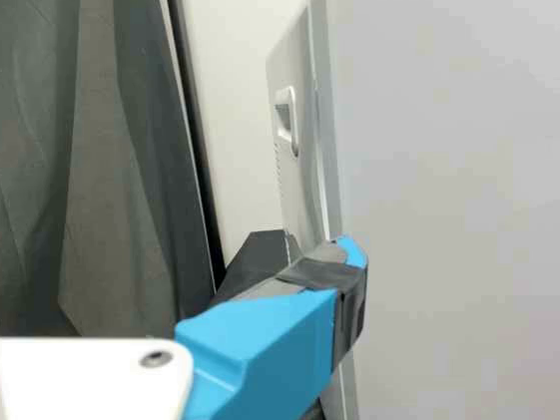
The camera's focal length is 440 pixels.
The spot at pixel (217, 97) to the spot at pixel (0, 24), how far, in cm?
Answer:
around 36.3cm
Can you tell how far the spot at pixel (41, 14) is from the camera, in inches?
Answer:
around 21.5in
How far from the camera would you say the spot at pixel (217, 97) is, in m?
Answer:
around 0.818m
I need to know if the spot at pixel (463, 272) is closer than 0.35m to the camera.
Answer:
yep
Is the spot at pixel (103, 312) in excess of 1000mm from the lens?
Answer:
nope
